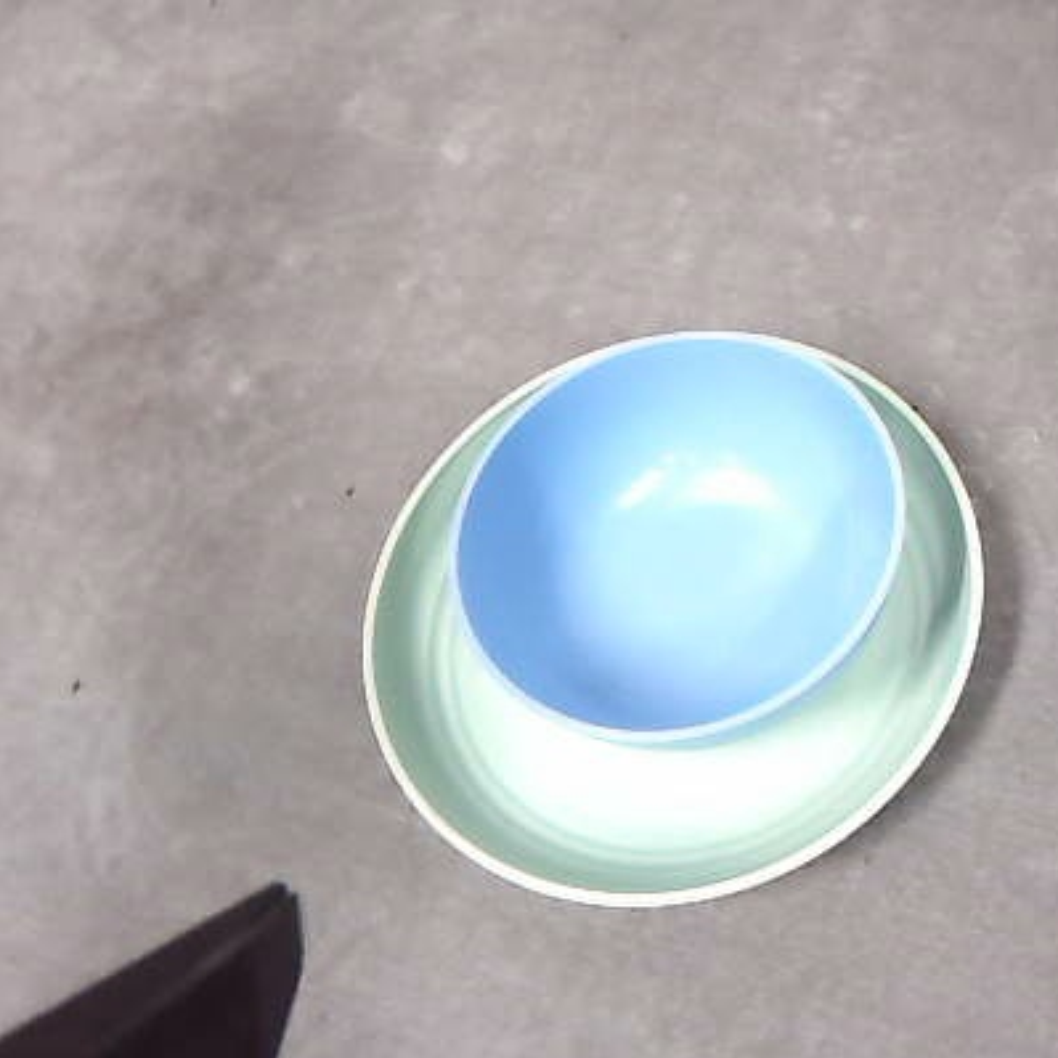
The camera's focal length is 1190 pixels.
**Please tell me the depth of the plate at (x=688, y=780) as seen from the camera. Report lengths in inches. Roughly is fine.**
15 inches.

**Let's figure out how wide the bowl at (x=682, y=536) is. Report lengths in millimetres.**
135 millimetres.

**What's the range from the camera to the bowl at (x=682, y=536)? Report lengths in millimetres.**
411 millimetres.

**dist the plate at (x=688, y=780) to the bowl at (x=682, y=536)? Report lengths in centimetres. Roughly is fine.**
9 centimetres.

